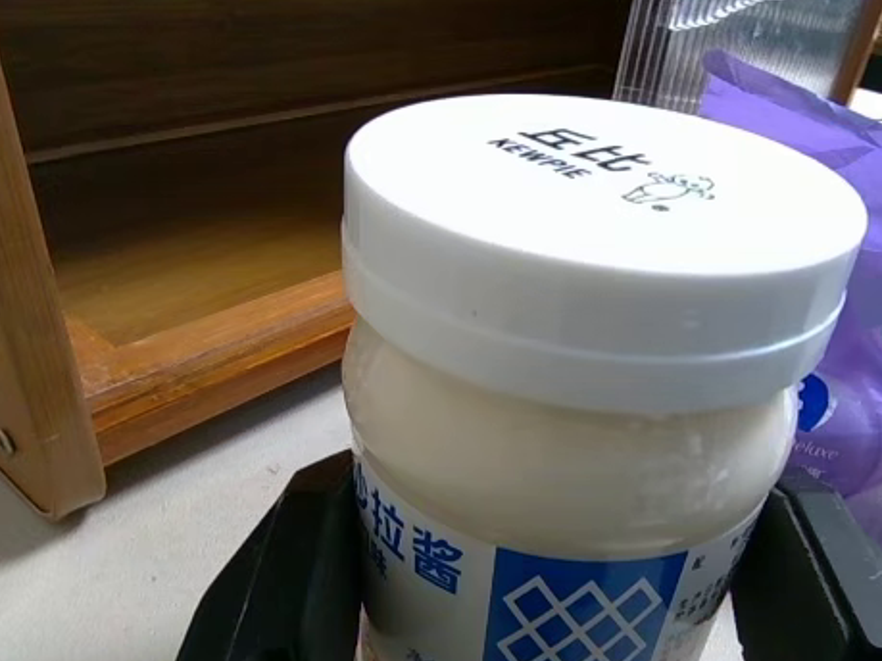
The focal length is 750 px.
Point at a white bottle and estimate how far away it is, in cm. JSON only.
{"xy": [596, 287], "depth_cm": 5.8}
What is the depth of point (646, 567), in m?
0.075
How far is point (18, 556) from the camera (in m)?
0.157
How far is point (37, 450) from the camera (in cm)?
14.8
